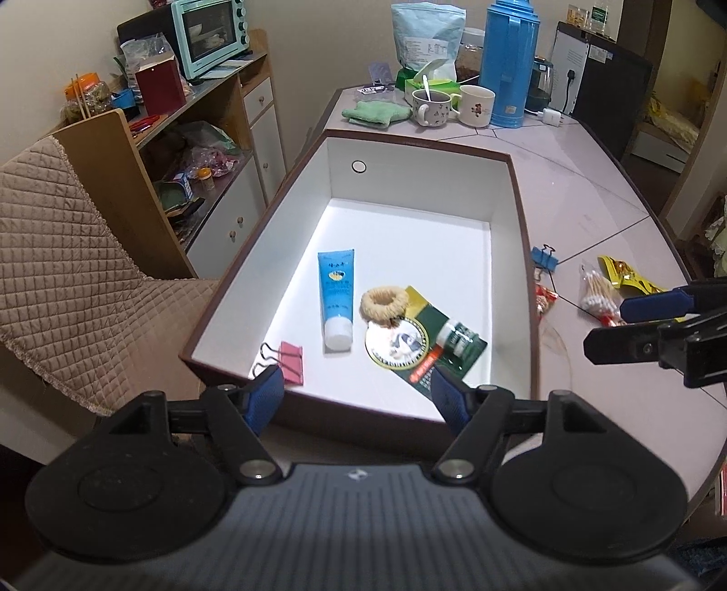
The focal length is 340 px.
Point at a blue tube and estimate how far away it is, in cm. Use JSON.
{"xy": [334, 265], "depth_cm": 40.7}
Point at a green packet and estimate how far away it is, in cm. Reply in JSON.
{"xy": [407, 349], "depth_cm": 34.2}
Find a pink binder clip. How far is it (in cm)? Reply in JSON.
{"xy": [289, 356], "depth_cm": 32.8}
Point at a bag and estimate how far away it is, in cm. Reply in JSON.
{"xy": [427, 31], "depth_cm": 67.5}
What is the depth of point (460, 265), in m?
0.417
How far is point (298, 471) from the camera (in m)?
0.059
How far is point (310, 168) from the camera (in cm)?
39.1
